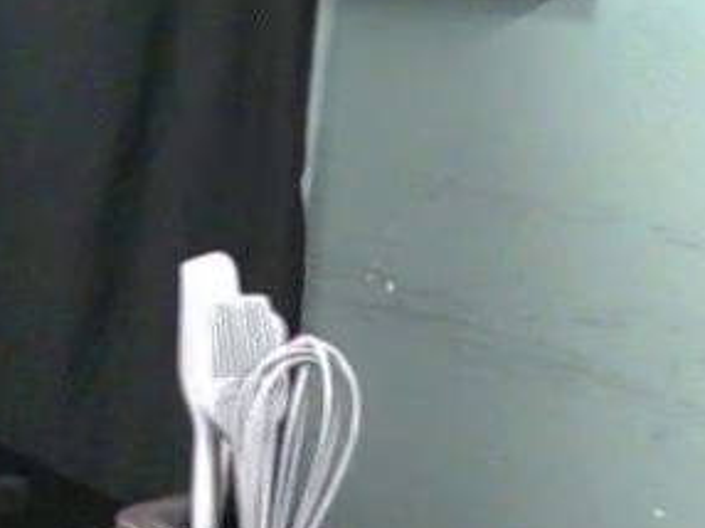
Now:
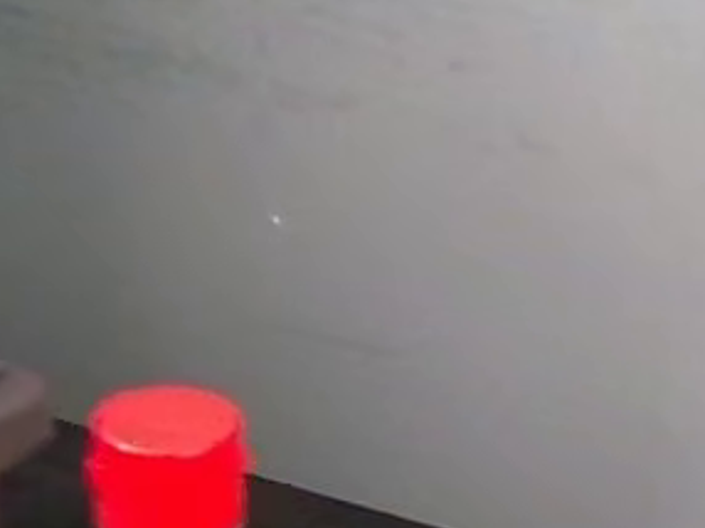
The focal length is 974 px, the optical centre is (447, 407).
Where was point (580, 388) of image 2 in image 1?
out of view
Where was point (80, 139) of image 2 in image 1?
[497, 427]
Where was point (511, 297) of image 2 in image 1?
out of view
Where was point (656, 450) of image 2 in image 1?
out of view
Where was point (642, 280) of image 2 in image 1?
out of view
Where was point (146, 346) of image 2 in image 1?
out of view
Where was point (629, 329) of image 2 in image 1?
out of view
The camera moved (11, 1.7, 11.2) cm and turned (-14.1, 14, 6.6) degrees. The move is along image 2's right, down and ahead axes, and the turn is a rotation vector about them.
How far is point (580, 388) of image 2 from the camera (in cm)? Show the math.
In image 1: out of view, so can't triangulate
Estimated depth: about 74.5 cm
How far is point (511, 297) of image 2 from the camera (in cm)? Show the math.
In image 1: out of view, so can't triangulate
Estimated depth: about 73.1 cm
